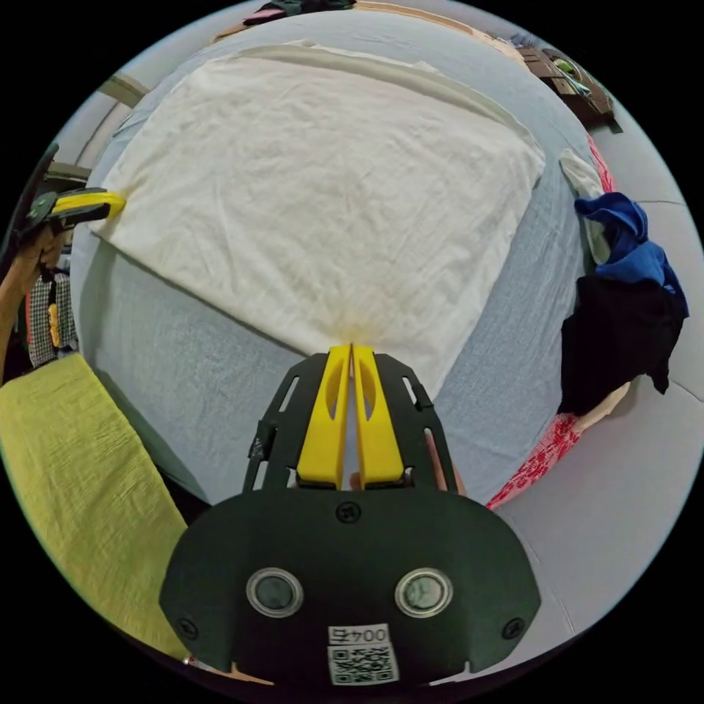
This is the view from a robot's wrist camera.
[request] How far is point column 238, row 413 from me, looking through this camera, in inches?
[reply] 11.7 inches, roughly.
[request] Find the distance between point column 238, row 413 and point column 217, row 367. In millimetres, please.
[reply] Straight line: 81 millimetres.
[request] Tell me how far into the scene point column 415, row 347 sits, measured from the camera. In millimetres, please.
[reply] 258 millimetres from the camera.
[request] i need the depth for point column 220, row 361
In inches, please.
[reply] Roughly 10.7 inches.
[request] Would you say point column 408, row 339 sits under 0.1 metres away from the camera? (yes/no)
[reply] no
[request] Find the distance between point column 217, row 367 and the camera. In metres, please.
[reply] The depth is 0.274 metres.
